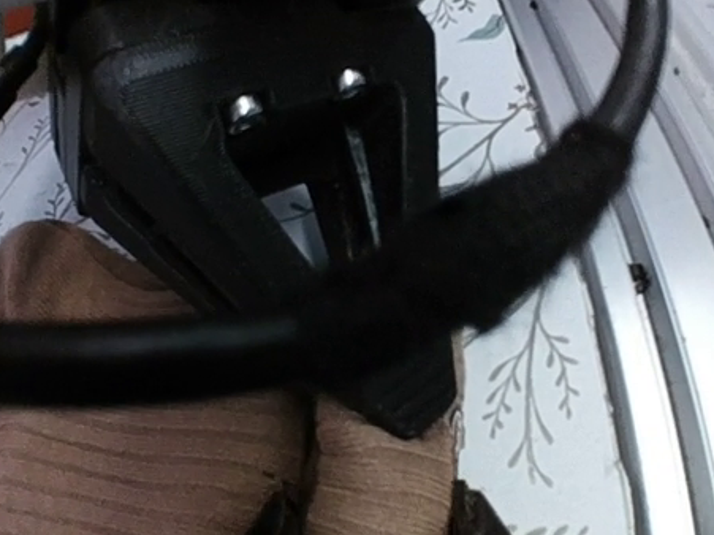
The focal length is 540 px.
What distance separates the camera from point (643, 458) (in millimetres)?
104

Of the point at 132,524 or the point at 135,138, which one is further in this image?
the point at 132,524

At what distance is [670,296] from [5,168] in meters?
0.237

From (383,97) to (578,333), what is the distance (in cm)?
7.3

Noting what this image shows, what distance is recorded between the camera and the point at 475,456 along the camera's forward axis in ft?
0.363

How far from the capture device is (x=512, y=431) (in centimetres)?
11.3

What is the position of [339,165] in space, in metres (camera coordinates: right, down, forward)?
(-0.004, -0.022, 0.113)

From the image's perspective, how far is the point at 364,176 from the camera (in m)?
0.106

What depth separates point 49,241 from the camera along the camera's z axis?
131 mm

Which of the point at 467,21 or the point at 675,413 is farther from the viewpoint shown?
the point at 467,21

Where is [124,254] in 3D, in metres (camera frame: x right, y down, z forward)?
(-0.065, -0.003, 0.141)

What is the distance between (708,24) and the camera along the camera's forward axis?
187 mm

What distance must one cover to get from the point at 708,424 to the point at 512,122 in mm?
108

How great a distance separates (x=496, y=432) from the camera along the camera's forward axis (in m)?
0.113

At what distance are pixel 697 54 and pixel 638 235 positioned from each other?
10.3cm

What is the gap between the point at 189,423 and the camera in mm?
113

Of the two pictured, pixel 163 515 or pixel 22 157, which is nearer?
pixel 163 515

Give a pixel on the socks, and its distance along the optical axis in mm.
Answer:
(114, 455), 110 mm
